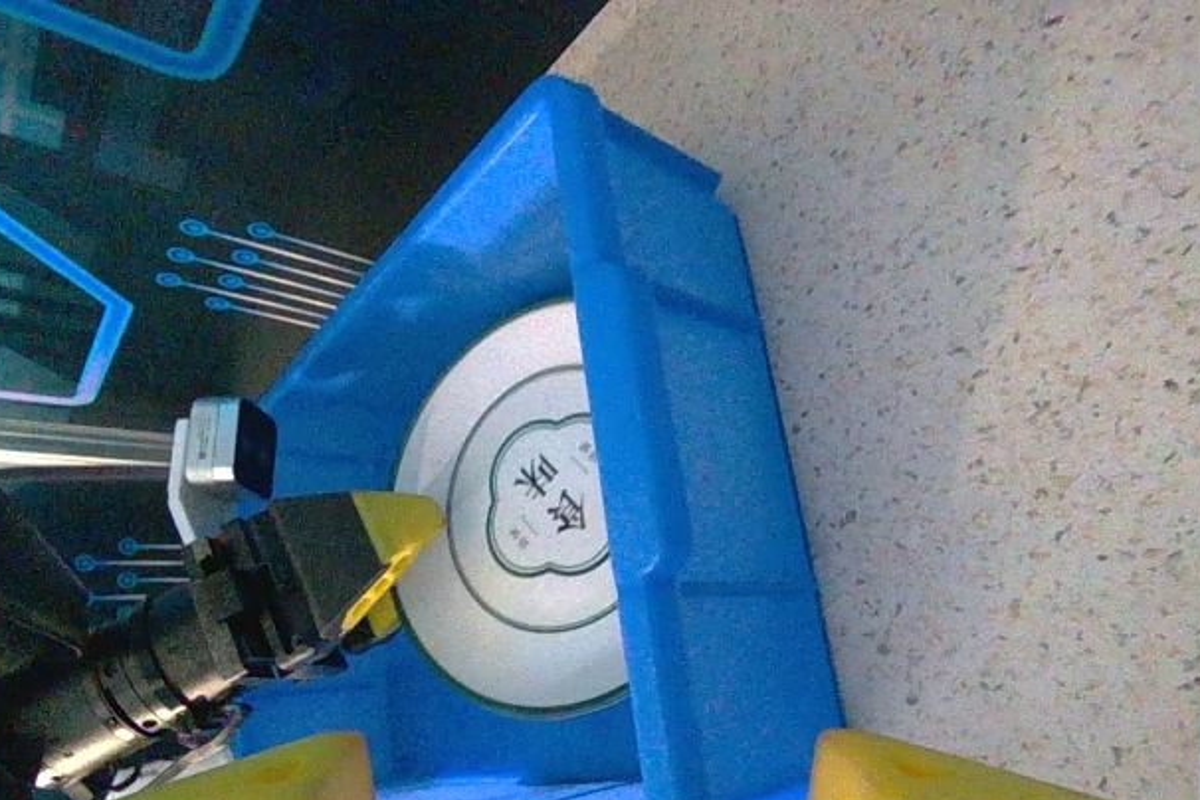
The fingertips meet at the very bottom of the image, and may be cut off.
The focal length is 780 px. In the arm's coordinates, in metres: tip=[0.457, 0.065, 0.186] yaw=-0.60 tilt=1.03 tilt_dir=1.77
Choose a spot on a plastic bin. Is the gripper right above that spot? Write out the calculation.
Plastic bin: pixel (709, 727)
Going straight down, the gripper lands at: (1098, 685)
Offset right in the picture: about -0.065 m
Offset up in the picture: about -0.009 m
Picture right, in the arm's axes = (cos(yaw), sin(yaw)) = (cos(-0.60), sin(-0.60)) = (0.825, -0.565)
Picture up, in the arm's axes = (-sin(yaw), cos(yaw)) = (0.565, 0.825)
Move = offset right * picture right + offset up * picture up = -0.065 * (0.825, -0.565) + (-0.009) * (0.565, 0.825) = (-0.059, 0.029) m
New position = tip + move = (0.457, 0.065) + (-0.059, 0.029) = (0.398, 0.094) m
Distance to move = sqrt((-0.059)^2 + 0.029^2) = 0.066 m
Lined up (within 0.02 m)? 0.066 >= 0.02, so no
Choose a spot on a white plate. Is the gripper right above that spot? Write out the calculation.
White plate: pixel (507, 602)
Going straight down, the gripper lands at: (1098, 685)
Offset right in the picture: about -0.210 m
Offset up in the picture: about 0.027 m
Picture right, in the arm's axes = (cos(yaw), sin(yaw)) = (cos(-0.60), sin(-0.60)) = (0.825, -0.565)
Picture up, in the arm's axes = (-sin(yaw), cos(yaw)) = (0.565, 0.825)
Move = offset right * picture right + offset up * picture up = -0.210 * (0.825, -0.565) + 0.027 * (0.565, 0.825) = (-0.158, 0.141) m
New position = tip + move = (0.457, 0.065) + (-0.158, 0.141) = (0.299, 0.206) m
Distance to move = sqrt((-0.158)^2 + 0.141^2) = 0.212 m
Lined up (within 0.02 m)? 0.212 >= 0.02, so no
